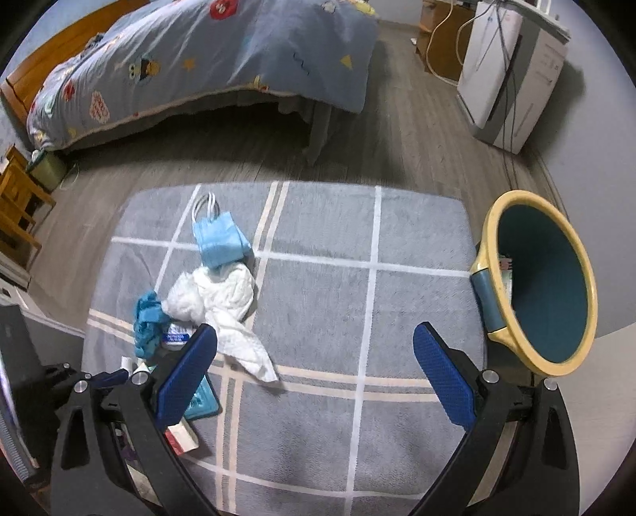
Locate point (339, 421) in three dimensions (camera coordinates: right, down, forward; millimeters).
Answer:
(23, 149, 189)

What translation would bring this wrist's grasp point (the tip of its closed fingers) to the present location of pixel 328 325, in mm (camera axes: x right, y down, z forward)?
(12, 27, 102)

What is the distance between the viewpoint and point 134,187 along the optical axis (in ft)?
2.157

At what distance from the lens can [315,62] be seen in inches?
15.08

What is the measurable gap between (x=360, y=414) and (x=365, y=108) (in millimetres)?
911

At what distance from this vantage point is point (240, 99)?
536 mm

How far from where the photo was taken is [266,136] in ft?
2.293

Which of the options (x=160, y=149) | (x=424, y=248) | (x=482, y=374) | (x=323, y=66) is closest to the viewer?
(x=482, y=374)

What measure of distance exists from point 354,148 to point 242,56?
0.410 meters

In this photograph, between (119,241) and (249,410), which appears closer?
(249,410)

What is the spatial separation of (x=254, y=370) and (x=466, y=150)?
88.4 centimetres

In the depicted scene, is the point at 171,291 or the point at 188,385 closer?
the point at 188,385

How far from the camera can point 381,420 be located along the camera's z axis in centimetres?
18.5

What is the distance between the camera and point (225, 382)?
0.210 m

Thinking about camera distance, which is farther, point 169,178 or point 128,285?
point 169,178

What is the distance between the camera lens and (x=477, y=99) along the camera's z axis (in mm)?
620

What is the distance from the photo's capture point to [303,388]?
0.206 m

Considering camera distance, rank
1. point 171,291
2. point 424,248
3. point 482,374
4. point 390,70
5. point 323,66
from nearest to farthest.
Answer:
1. point 482,374
2. point 171,291
3. point 424,248
4. point 323,66
5. point 390,70

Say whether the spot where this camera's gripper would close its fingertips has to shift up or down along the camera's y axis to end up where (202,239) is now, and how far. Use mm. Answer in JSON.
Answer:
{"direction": "up", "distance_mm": 59}

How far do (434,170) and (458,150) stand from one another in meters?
0.181

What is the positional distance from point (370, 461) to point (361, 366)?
10.0 cm

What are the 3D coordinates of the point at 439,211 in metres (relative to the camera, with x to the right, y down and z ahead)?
(0.157, -0.061, 0.275)

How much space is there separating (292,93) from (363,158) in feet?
0.906

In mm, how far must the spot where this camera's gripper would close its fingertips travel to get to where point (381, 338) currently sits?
118

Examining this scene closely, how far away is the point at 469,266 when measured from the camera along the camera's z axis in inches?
9.44

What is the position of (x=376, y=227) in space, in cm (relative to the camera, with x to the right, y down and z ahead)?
(7.0, -3.7, 27.1)

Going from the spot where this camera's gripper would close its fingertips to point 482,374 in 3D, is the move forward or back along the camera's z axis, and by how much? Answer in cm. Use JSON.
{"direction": "back", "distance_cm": 6.6}
